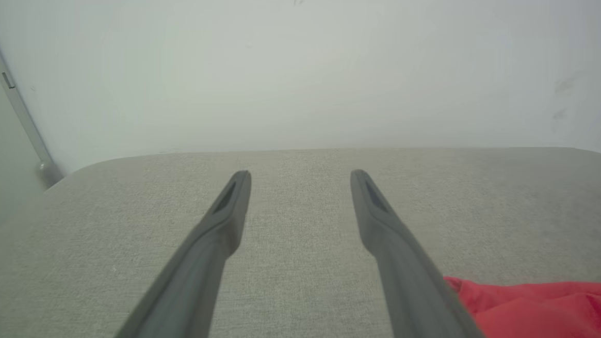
In terms of depth, which comes first from the camera: the surface at (243, 41) or the surface at (214, 122)?
Answer: the surface at (243, 41)
Estimate depth: the surface at (508, 261). (in millimeters)
Answer: approximately 247mm
Tell me the distance from the camera to the surface at (96, 320). (in millimeters)
Answer: approximately 205mm
Which one is less deep in the scene, the surface at (155, 267) or the surface at (228, 79)?
Answer: the surface at (155, 267)
i need the depth for the surface at (317, 143)
(in millimeters)
Answer: approximately 676mm
What's the straight distance from the surface at (317, 143) over to the surface at (508, 261)? (in millimeters)
Answer: approximately 489mm
